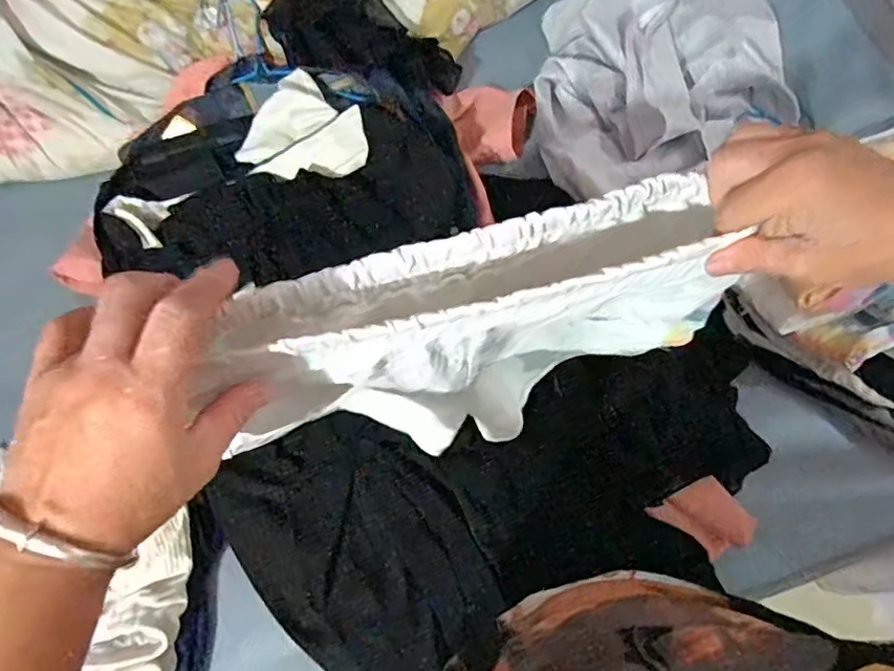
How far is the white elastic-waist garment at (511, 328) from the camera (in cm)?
47.7
